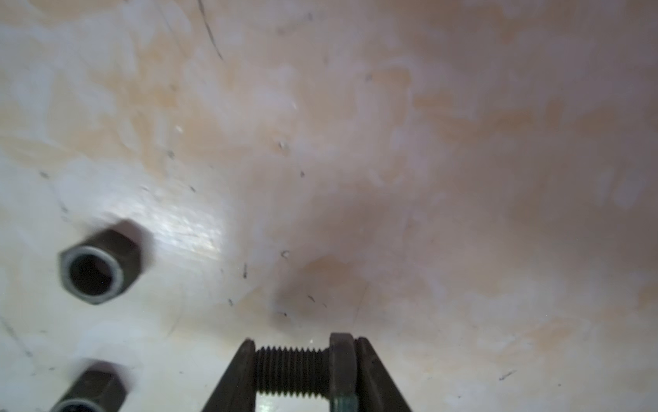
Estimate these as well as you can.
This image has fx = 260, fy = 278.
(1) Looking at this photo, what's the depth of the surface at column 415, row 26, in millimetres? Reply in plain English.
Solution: Looking through the camera, the surface at column 415, row 26 is about 90 millimetres away.
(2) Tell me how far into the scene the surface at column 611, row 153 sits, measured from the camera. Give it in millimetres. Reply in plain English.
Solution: The surface at column 611, row 153 sits 115 millimetres from the camera.
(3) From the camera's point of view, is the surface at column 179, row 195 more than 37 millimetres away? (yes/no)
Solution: Yes.
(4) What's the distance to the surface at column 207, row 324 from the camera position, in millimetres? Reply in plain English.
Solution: The range from the camera to the surface at column 207, row 324 is 105 millimetres.
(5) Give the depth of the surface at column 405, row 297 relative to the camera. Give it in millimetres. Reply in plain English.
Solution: The distance from the camera to the surface at column 405, row 297 comes out to 117 millimetres.
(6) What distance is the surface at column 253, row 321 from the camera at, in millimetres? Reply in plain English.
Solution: Seen from the camera, the surface at column 253, row 321 lies at a depth of 108 millimetres.
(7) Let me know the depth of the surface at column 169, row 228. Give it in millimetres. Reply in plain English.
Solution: The distance from the camera to the surface at column 169, row 228 is 93 millimetres.
